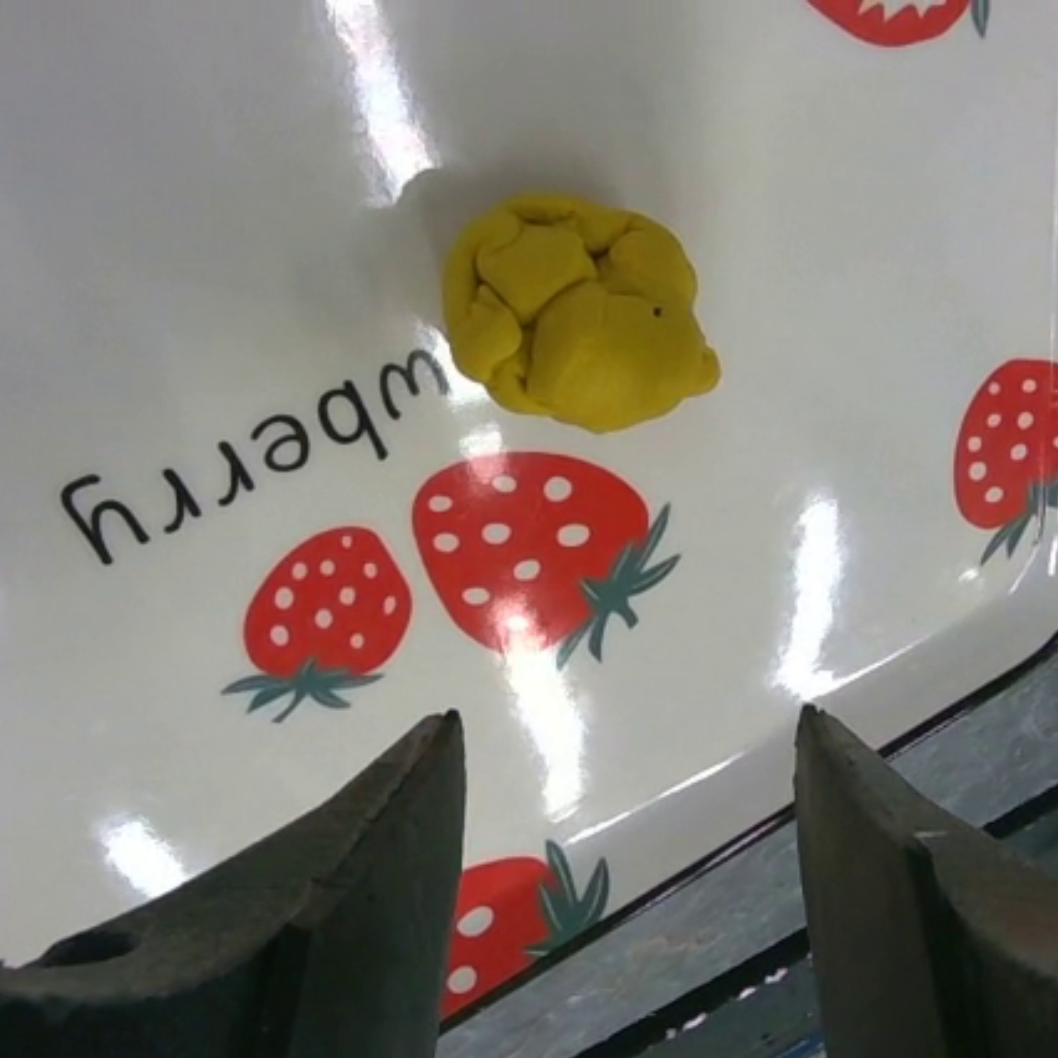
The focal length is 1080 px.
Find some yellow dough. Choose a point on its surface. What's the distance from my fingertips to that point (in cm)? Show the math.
Where the fingertips would meet: pixel (631, 734), depth: about 14.9 cm
Yellow dough: pixel (572, 334), depth: about 16.2 cm
Ahead = object depth - fingertip depth = 16.2 - 14.9 = 1.3 cm
Right of the fingertips: about -0.9 cm
Down from the fingertips: about -5.8 cm
Straight-line distance = sqrt(ahead^2 + right^2 + down^2) = sqrt(1.3^2 + (-0.9)^2 + (-5.8)^2) = 6.0 cm
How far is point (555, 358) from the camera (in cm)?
16.2
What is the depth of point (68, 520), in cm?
17.3
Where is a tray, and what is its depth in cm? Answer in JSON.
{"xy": [38, 440], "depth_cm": 16.5}
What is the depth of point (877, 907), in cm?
9.4
